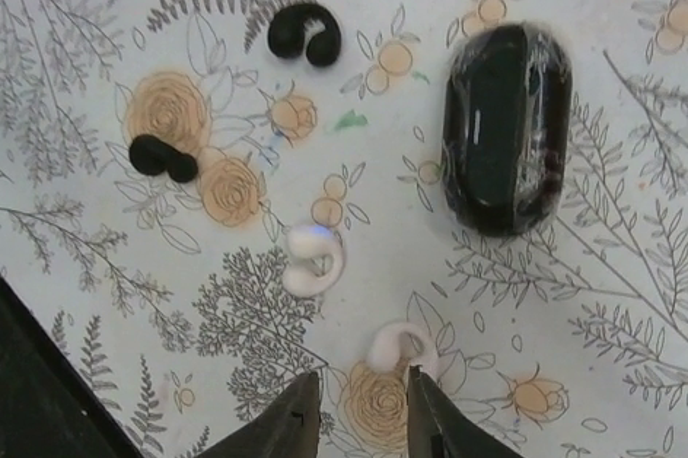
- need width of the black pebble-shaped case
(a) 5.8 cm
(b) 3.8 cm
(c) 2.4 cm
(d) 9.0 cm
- b
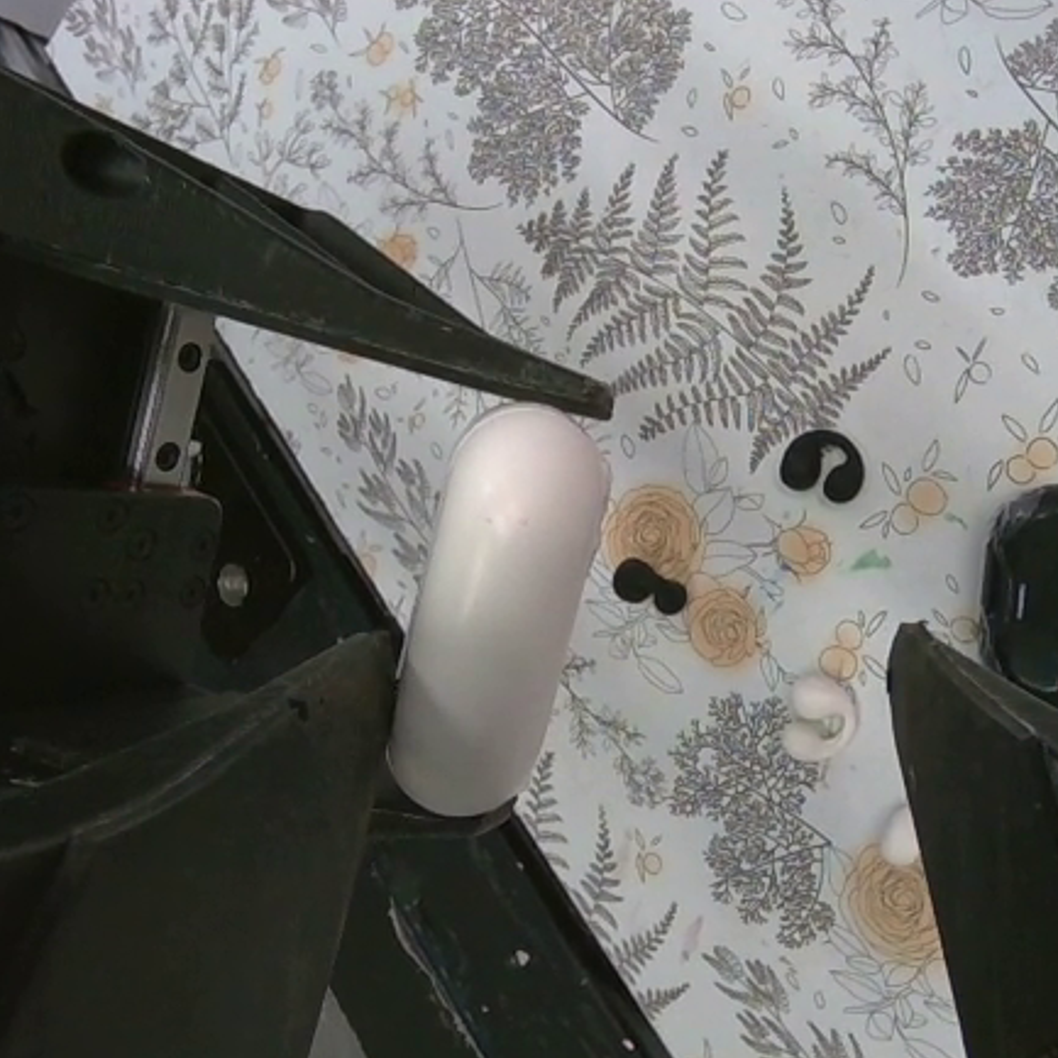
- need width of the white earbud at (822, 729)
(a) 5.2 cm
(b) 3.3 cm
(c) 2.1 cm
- c
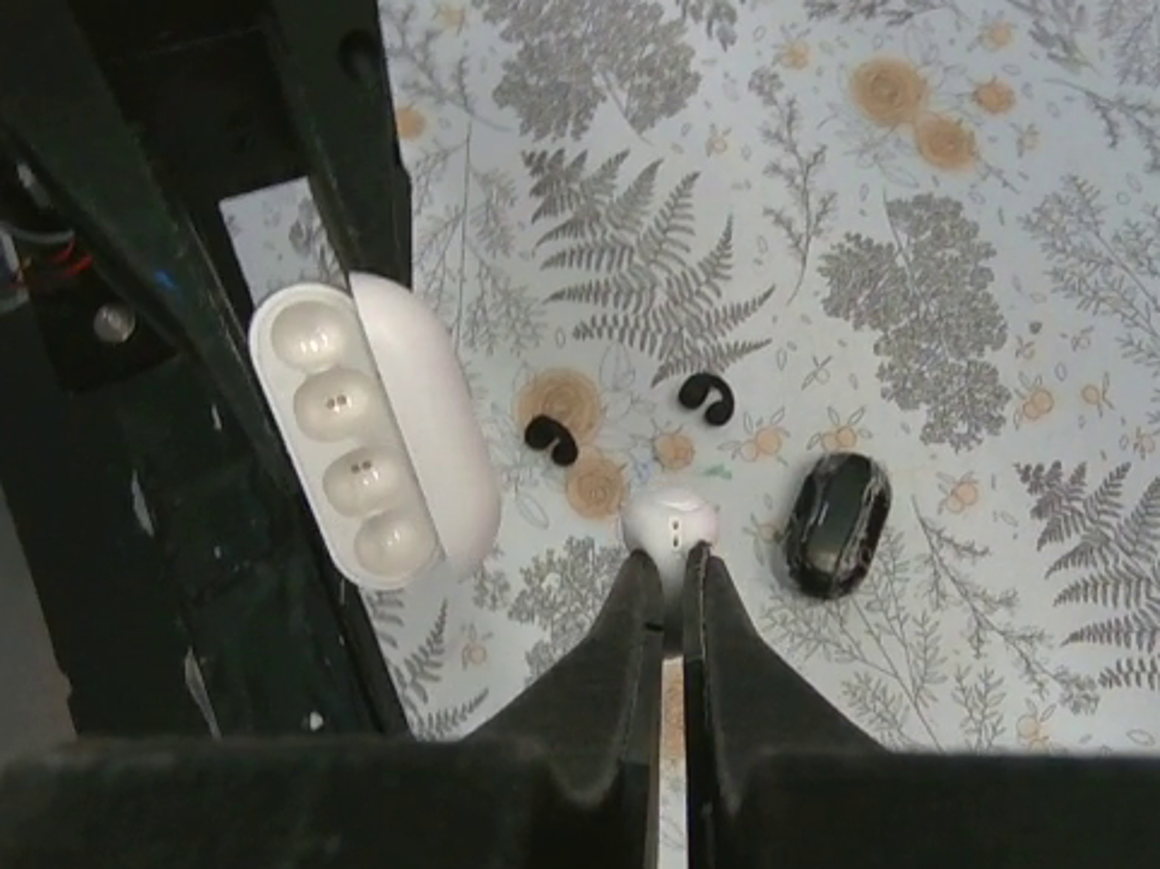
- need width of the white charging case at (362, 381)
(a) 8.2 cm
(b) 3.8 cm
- b
